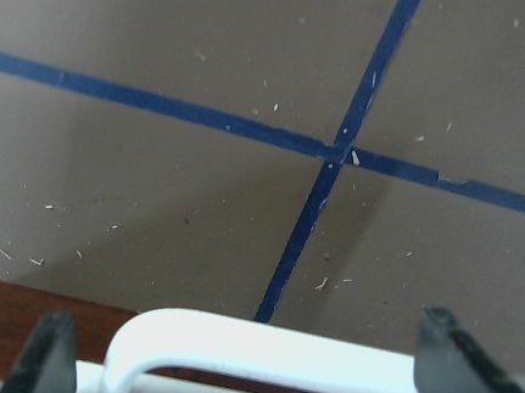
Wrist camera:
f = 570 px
Need to align with the handle: what's my horizontal and vertical correction (m)?

0.016 metres left, 0.001 metres down.

